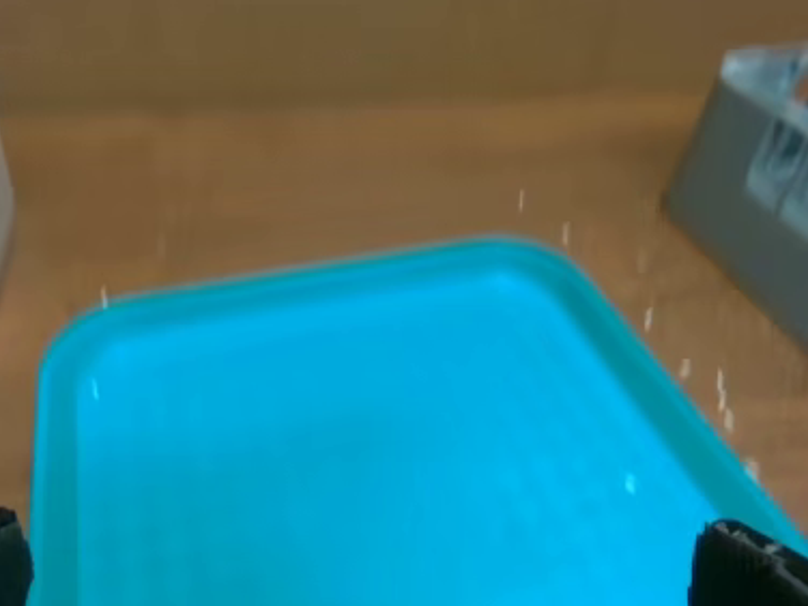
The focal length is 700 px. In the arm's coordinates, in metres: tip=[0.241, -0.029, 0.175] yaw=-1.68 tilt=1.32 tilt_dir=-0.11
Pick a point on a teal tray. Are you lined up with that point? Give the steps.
Teal tray: pixel (387, 473)
Where the gripper would land, going straight down: below the image
Gap right in the image ≈ 0.018 m
Gap up in the image ≈ 0.142 m
Image right, in the arm's axes = (cos(yaw), sin(yaw)) = (cos(-1.68), sin(-1.68)) = (-0.109, -0.994)
Image up, in the arm's axes = (-sin(yaw), cos(yaw)) = (0.994, -0.109)
Move = gap right × image right + gap up × image up = 0.018 × (-0.109, -0.994) + 0.142 × (0.994, -0.109) = (0.139, -0.033) m
New position = tip + move = (0.241, -0.029) + (0.139, -0.033) = (0.380, -0.062) m
Distance to move = √(0.139² + (-0.033)²) = 0.143 m
Lined up (within 0.02 m)? 0.143 ≥ 0.02, so no
